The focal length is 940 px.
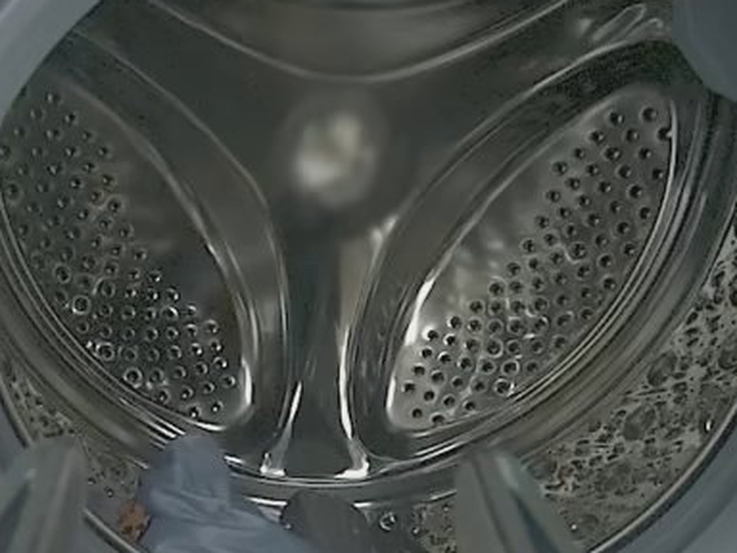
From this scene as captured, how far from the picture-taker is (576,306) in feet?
2.216

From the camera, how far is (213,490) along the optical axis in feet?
1.447

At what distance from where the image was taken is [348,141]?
63.8 cm

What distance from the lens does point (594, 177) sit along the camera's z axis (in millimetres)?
657

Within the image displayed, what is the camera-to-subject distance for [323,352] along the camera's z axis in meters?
0.684

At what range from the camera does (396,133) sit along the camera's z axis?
63.9 centimetres

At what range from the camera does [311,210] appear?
657 mm

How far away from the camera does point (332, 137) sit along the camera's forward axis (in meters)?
0.635

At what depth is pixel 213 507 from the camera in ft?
1.412
